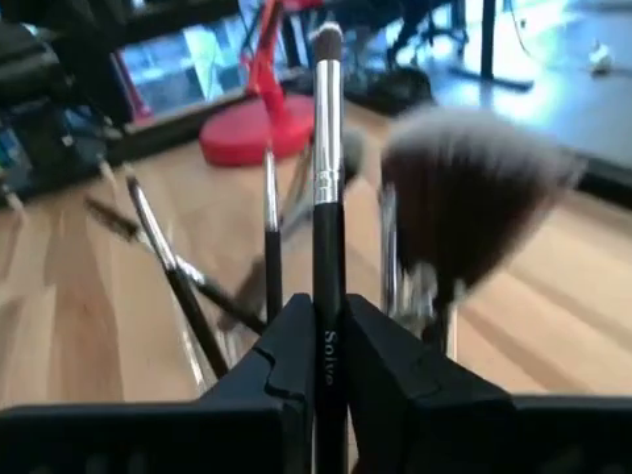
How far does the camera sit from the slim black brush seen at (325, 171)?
9.8 cm
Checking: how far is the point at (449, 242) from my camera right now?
10.4 cm
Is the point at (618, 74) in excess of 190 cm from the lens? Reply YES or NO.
YES
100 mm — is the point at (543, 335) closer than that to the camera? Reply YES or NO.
NO
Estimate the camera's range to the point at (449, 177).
10.0 cm
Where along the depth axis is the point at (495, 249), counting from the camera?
10.1 cm
